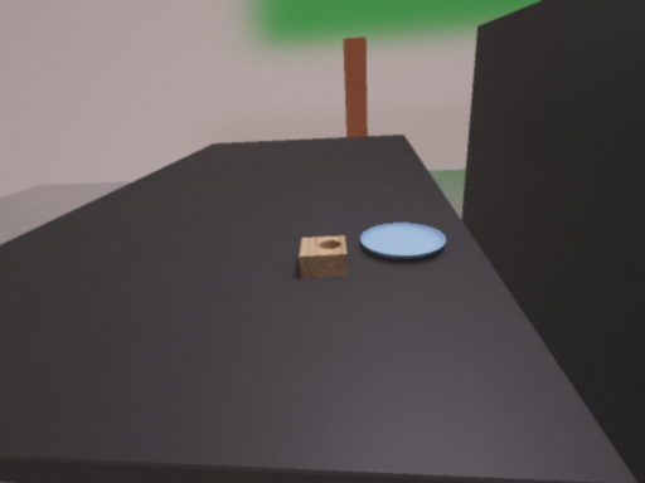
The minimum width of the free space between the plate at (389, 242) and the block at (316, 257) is 3.0 centimeters.
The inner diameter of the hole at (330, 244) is 3.2 centimeters.
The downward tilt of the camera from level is 23 degrees.
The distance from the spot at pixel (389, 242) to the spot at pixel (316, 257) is 15.9 centimeters.
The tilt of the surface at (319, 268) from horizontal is 90 degrees.
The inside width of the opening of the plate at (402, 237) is 12.7 centimeters.
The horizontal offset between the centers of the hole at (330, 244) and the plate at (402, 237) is 12.8 centimeters.
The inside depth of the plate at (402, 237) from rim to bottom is 1.2 centimeters.
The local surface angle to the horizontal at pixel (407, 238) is 2 degrees.
